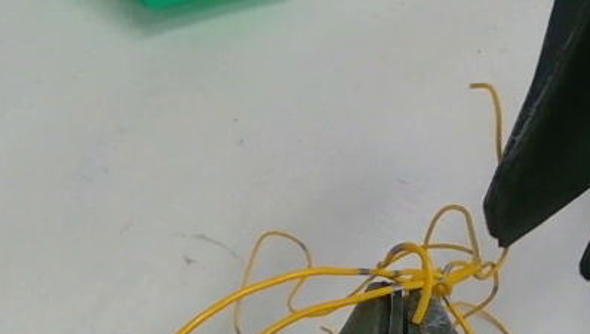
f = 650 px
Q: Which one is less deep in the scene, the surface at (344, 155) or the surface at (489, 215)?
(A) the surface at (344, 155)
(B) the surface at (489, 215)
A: B
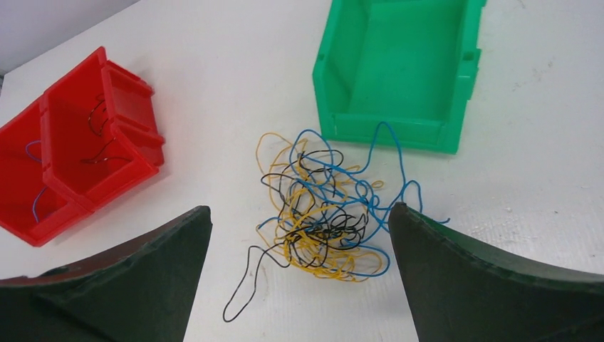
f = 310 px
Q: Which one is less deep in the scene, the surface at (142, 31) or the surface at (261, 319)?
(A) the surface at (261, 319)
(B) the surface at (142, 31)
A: A
